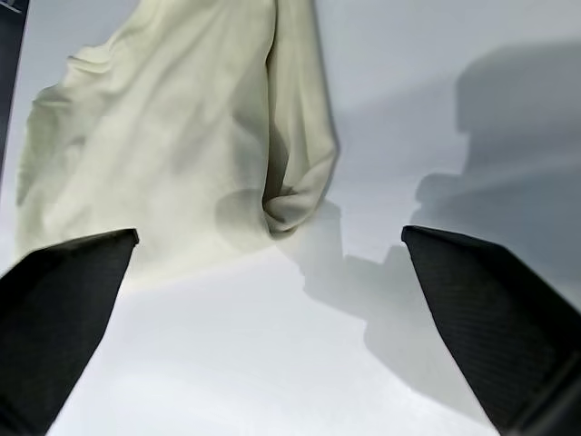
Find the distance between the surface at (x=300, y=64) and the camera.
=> around 5.9 in
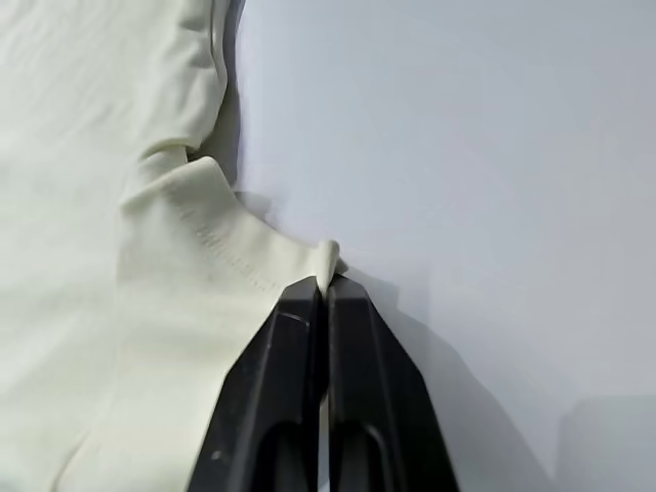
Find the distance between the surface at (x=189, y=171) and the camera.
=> around 4.6 in
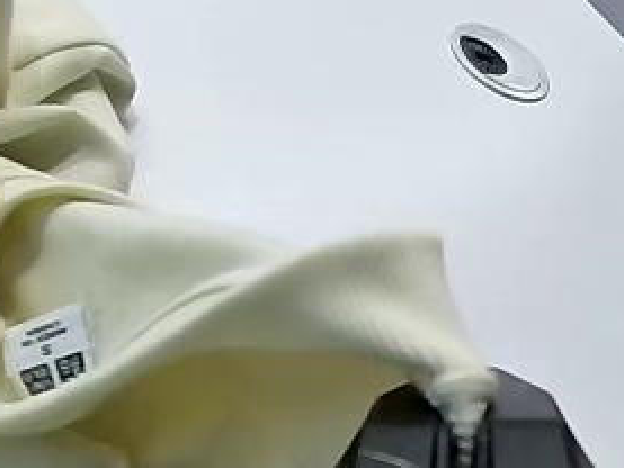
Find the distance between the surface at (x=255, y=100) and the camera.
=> around 11.0 in
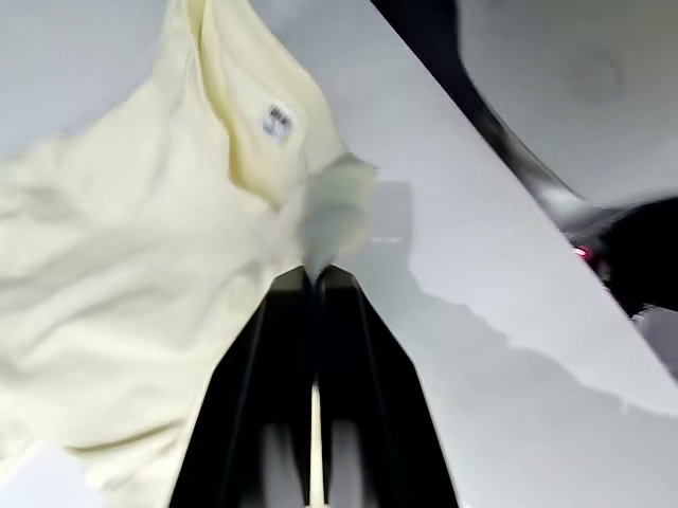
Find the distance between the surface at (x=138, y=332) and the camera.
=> around 7.7 in
